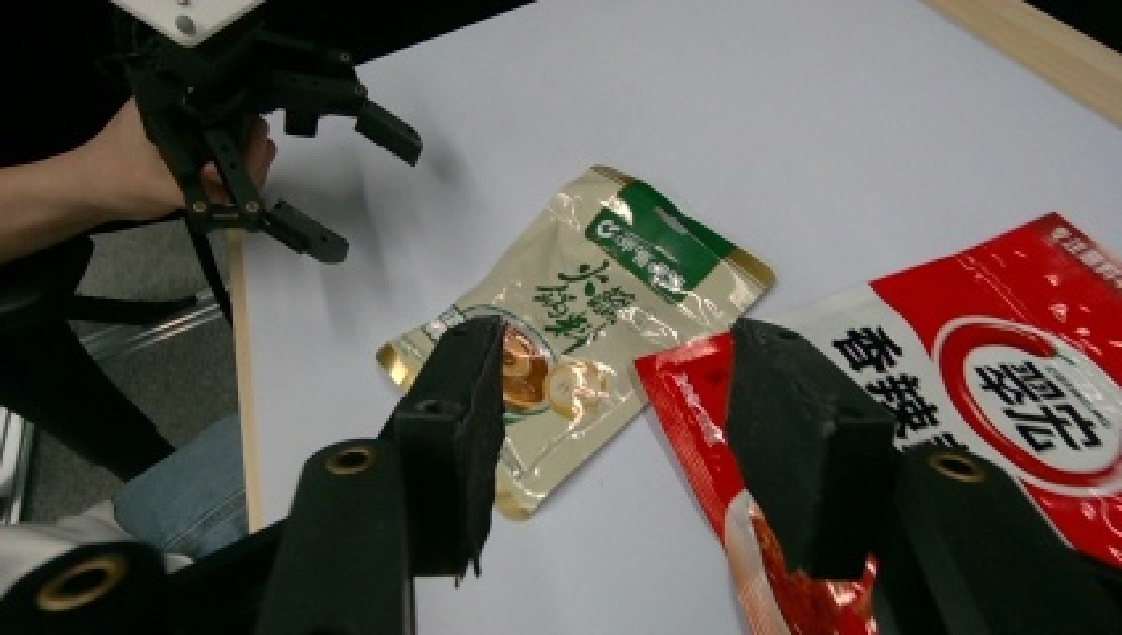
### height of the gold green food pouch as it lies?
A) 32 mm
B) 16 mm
B

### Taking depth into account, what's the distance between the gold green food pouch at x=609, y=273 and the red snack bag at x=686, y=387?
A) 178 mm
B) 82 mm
B

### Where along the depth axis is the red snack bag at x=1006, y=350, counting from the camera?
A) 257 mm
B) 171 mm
A

